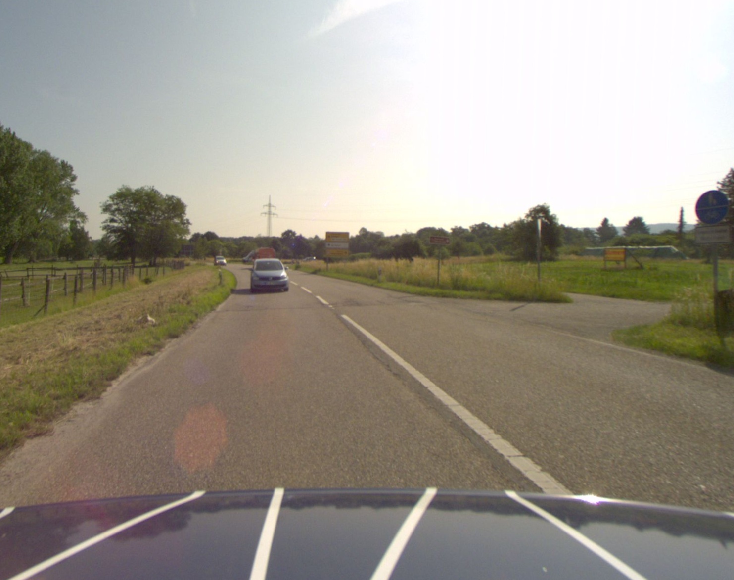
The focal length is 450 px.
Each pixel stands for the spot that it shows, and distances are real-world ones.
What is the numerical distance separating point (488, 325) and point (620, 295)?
8188 millimetres

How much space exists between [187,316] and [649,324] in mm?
10714

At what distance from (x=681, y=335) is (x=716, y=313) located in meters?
0.68

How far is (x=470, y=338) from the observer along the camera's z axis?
9.29 metres

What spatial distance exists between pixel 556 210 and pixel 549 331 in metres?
62.0

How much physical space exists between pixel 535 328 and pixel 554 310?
337 cm

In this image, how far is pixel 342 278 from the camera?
3041cm

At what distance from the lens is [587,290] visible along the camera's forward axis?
18885 mm

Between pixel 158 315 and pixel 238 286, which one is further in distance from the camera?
pixel 238 286

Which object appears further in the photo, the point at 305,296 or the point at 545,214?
the point at 545,214

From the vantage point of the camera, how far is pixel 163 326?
9.51 meters

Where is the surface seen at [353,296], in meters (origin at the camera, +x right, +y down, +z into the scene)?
(-0.66, 0.25, 17.82)

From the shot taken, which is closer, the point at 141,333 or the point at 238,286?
the point at 141,333

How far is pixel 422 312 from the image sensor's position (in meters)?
13.3

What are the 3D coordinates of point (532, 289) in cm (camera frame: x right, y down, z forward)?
(517, -6, 1602)

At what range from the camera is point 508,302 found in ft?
51.0

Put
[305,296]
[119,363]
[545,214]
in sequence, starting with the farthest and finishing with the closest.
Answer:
[545,214], [305,296], [119,363]

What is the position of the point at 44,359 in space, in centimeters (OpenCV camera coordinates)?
(-554, 121, 690)

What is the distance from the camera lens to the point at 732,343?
8227 mm

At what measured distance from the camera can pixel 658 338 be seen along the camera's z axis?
8.93 metres

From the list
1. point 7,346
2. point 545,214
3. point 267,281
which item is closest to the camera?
point 7,346

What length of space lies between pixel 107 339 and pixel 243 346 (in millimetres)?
2730

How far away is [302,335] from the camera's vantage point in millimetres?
9556
